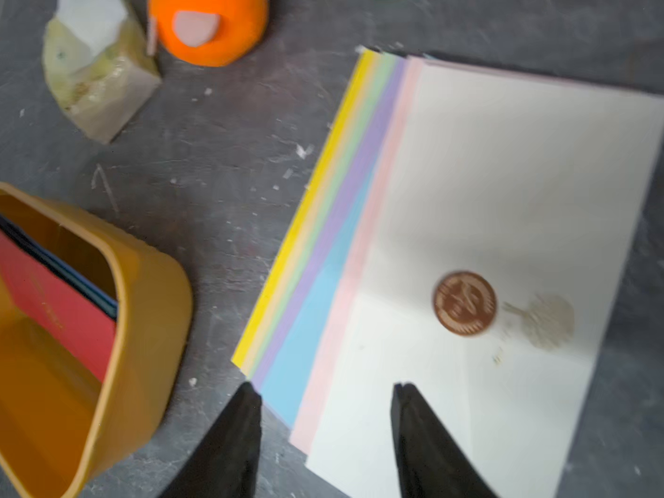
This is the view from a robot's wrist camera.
Operator: Tell me whether the red envelope is left or right of the end effector.
(a) right
(b) left
Robot: b
Operator: Would the red envelope remain out ahead of the end effector after it moves 10 inches forward?
(a) No
(b) Yes
Robot: a
